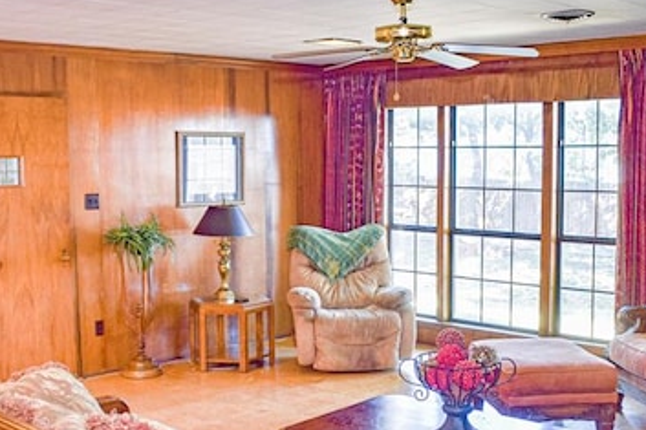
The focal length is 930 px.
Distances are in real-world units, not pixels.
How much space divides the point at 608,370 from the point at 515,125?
2.83 metres

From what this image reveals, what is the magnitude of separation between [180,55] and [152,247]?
1523 millimetres

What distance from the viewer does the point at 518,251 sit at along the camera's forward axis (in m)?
7.44

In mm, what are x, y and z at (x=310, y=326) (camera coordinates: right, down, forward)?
(-96, 840, 6983)

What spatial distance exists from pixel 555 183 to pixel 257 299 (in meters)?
2.50

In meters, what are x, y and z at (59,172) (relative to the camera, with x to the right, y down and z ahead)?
(-1.88, -0.30, 6.66)

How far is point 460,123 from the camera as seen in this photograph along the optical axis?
7723 millimetres

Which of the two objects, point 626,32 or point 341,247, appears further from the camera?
point 341,247

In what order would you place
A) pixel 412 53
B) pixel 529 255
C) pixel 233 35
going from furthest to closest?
pixel 529 255 > pixel 233 35 > pixel 412 53

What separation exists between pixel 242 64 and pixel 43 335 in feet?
9.01

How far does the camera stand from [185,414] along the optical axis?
19.2 feet

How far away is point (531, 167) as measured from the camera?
7299mm

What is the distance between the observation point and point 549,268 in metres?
7.17

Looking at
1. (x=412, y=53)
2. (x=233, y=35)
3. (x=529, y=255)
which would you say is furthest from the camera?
(x=529, y=255)

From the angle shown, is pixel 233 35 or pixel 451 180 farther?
pixel 451 180

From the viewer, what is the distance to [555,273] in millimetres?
7188

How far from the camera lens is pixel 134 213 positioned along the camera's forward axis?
714cm

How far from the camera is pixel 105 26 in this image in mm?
5729

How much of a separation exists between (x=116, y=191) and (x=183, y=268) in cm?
87

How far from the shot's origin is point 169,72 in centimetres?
733

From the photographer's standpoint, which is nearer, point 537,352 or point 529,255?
point 537,352

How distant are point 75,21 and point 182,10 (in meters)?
0.77

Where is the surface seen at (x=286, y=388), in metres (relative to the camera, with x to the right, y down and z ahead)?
(-0.26, 1.22, 6.49)
